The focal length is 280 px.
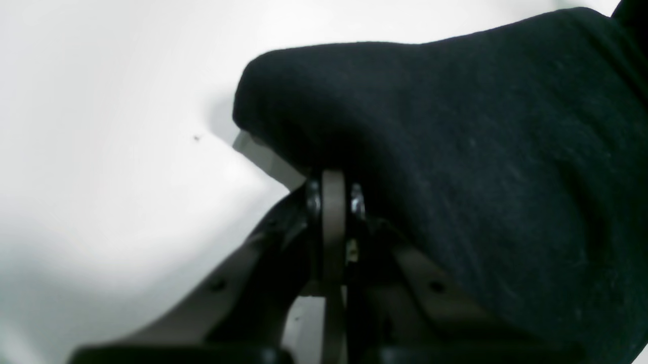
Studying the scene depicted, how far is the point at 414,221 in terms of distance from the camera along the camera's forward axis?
0.341ft

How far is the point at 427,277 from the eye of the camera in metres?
0.067

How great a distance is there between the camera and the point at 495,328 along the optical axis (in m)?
0.053

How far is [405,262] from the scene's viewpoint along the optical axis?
2.85 inches

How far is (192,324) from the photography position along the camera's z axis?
2.07 inches

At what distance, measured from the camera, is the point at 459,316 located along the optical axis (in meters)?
0.056
